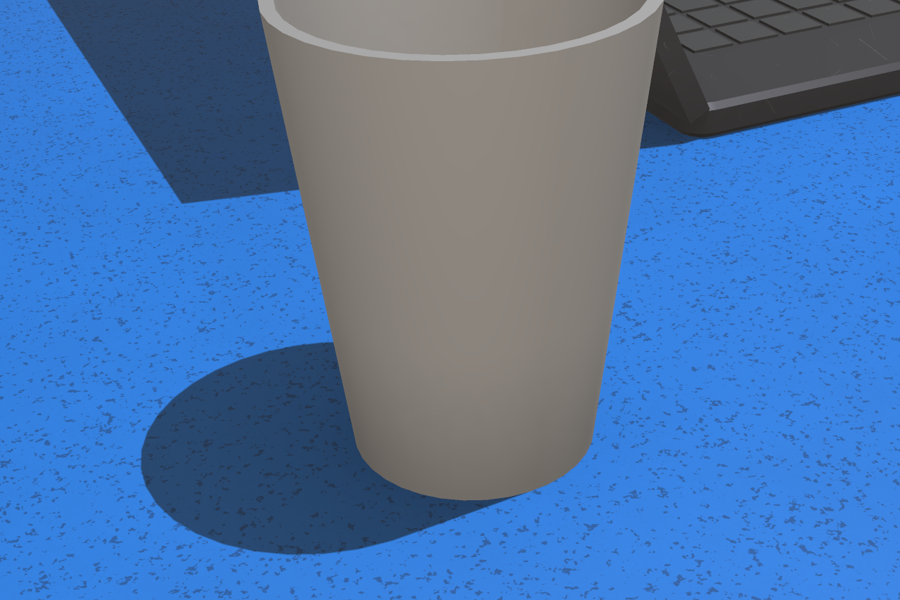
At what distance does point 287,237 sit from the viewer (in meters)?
0.411

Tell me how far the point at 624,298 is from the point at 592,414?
71 mm

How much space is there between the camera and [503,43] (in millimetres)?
314

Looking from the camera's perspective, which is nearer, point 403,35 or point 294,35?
point 294,35

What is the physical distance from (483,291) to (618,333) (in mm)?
97

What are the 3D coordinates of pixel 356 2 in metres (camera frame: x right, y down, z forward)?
(-0.020, -0.064, 0.304)

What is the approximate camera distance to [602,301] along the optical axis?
29.0cm

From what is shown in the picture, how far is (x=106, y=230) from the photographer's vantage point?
419 mm

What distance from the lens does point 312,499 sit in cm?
30.5

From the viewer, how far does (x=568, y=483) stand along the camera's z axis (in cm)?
30.7

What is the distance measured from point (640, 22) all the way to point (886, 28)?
0.288 meters

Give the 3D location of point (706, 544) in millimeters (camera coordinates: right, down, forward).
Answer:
(52, 50, 288)

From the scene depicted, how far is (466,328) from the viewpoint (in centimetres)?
27.6

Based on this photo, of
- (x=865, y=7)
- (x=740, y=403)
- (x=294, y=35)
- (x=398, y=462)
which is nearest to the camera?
(x=294, y=35)

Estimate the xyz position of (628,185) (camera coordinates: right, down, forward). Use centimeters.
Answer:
(3.5, -2.3, 28.0)

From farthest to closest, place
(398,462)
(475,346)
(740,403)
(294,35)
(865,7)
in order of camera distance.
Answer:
(865,7) > (740,403) > (398,462) > (475,346) > (294,35)

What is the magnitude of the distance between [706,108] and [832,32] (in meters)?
0.084

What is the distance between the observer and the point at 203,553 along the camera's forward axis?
11.45 inches

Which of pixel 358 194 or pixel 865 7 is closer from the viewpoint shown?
pixel 358 194

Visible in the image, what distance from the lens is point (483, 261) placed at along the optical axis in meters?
0.266

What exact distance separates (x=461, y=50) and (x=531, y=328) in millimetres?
73

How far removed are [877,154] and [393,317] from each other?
228 mm
